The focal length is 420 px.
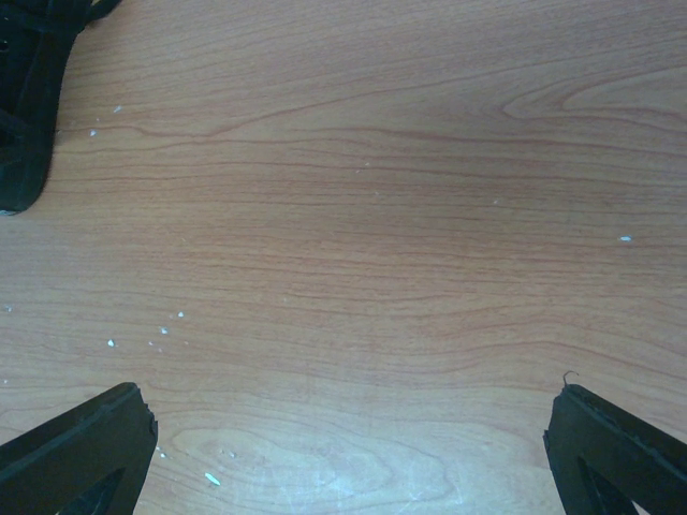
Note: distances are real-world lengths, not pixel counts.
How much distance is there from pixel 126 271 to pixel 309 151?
0.14 meters

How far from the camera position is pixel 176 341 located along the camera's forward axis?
250 mm

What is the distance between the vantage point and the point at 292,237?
0.23 metres

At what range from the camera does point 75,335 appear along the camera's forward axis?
0.898 feet

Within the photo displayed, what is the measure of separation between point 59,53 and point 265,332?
0.795 feet

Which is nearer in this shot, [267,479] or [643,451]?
[643,451]

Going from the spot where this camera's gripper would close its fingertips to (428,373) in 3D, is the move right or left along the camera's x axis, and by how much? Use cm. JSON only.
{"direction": "right", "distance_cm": 4.1}

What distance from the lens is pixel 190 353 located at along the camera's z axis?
0.810ft

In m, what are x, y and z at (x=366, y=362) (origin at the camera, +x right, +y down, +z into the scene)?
(0.011, 0.054, 0.216)

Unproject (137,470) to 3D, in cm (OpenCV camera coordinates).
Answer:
(-4.3, 4.4, 8.6)

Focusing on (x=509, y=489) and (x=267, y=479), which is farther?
(x=267, y=479)

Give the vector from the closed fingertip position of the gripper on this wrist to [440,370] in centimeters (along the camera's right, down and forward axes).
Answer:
(4.6, 2.2, 11.0)

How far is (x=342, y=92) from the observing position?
0.23m

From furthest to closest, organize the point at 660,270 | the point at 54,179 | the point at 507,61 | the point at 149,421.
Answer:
the point at 54,179, the point at 507,61, the point at 660,270, the point at 149,421

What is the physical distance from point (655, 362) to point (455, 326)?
0.277 ft

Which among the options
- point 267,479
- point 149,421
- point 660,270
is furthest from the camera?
point 267,479

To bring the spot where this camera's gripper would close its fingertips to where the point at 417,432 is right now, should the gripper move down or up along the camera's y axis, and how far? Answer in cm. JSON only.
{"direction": "down", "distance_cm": 5.3}

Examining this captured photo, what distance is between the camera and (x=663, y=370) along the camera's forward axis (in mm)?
178

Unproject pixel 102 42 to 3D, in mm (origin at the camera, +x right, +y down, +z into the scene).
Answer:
(-165, -147, 284)

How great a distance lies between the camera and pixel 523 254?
7.77 inches

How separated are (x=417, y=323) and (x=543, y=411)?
69 mm

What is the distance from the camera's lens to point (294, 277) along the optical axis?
23.1 centimetres

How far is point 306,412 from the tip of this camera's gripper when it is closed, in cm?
13.9

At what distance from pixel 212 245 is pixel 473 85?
0.550 feet

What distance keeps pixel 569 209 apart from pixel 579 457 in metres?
0.14

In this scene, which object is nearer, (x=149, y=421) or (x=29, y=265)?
(x=149, y=421)

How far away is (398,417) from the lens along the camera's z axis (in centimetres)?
20.9
